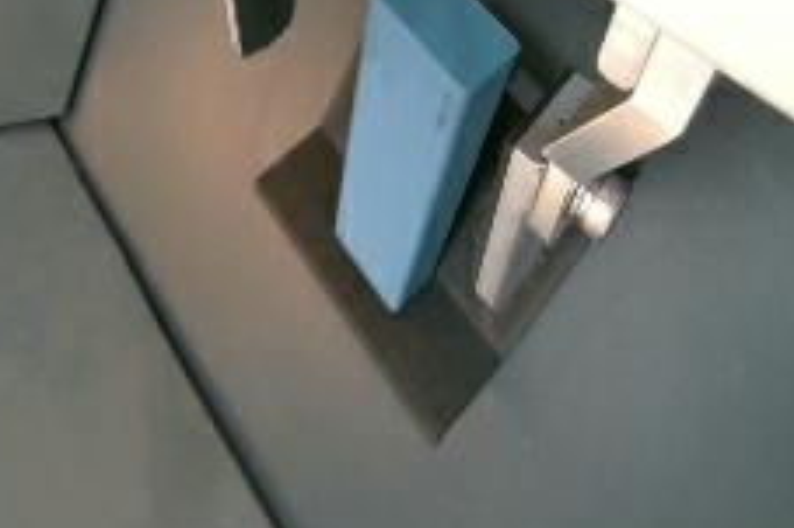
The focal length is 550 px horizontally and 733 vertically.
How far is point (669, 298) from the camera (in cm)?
20.0
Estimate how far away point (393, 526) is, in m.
0.27
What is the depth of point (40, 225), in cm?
36.8
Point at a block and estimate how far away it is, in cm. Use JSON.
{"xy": [435, 68], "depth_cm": 15.3}
